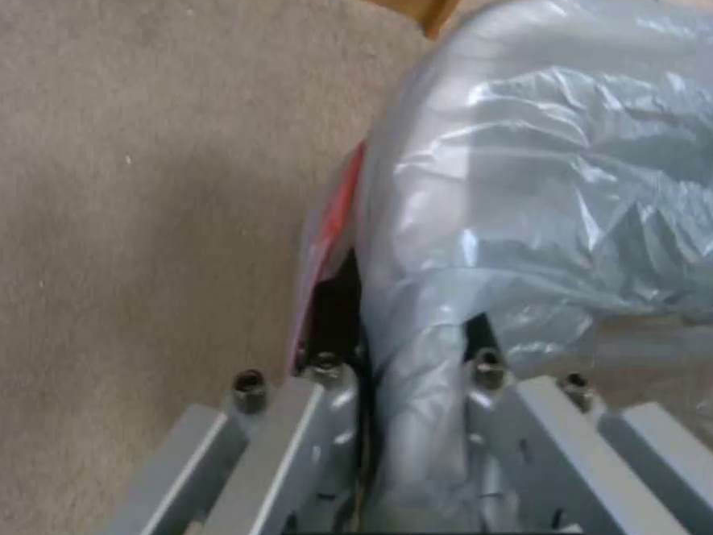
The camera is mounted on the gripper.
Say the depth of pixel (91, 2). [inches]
13.0 inches

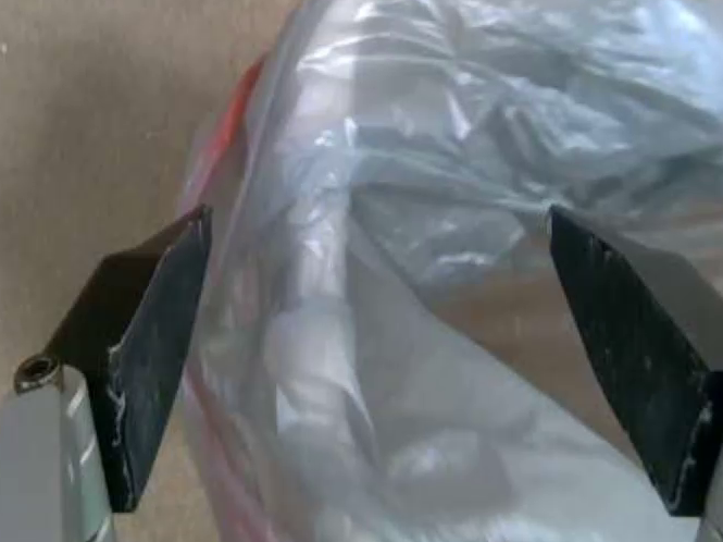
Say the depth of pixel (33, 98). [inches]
13.4 inches

